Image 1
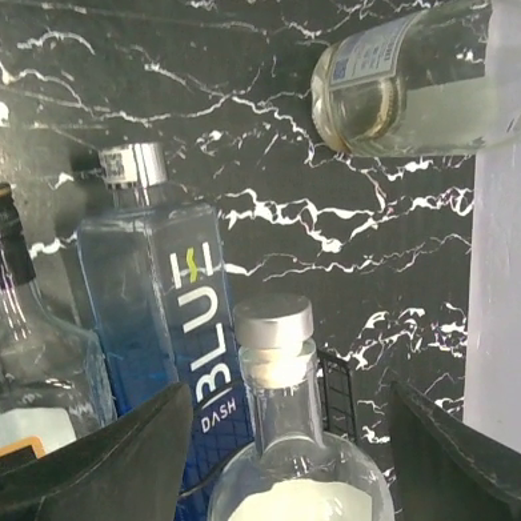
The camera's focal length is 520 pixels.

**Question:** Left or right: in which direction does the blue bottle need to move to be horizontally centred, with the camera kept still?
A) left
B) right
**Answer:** B

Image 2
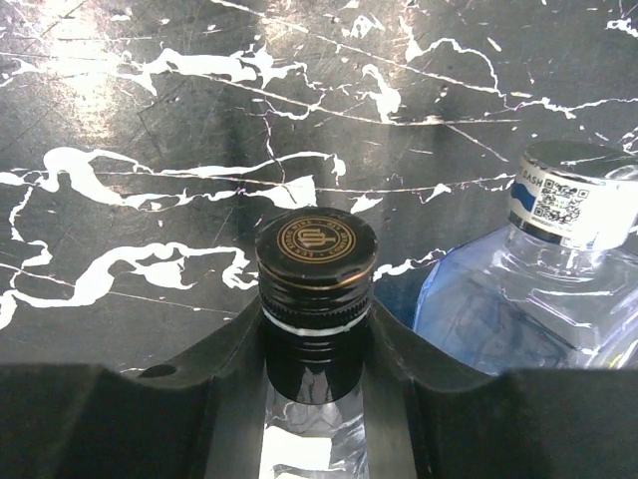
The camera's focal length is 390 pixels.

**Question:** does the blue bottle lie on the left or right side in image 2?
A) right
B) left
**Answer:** A

